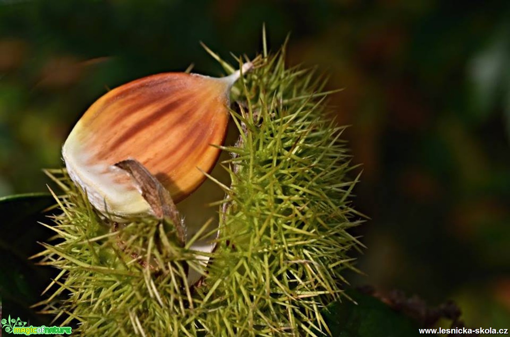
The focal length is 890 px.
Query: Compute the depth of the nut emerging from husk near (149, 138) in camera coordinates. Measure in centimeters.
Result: I'd say 14 cm.
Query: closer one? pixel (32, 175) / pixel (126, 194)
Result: Pretty sure it's pixel (126, 194).
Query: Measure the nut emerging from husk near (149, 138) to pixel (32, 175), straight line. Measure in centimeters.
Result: Roughly 8 cm in a straight line.
